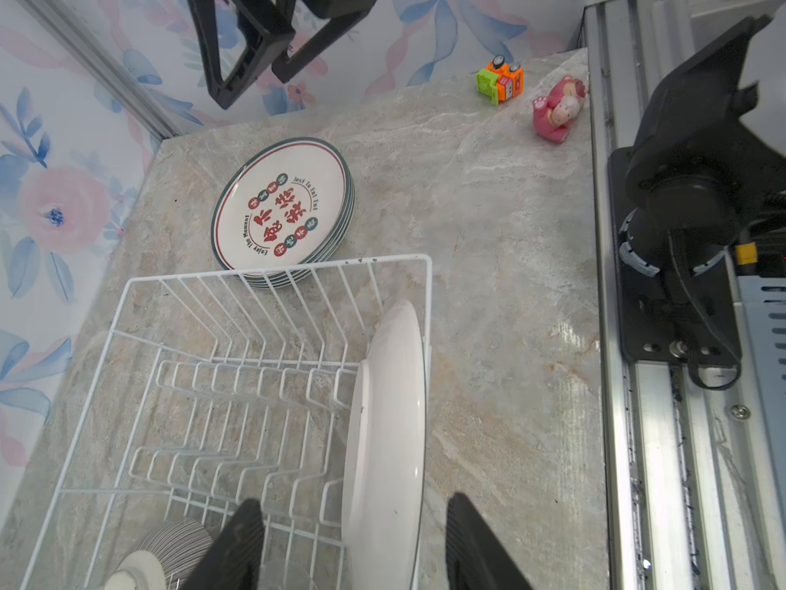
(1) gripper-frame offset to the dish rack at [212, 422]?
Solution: left by 15.8 cm, then down by 20.4 cm, then forward by 26.1 cm
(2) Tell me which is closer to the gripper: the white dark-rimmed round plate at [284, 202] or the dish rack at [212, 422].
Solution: dish rack
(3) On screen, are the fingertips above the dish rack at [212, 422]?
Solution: no
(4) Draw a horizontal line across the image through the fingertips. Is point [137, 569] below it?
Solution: yes
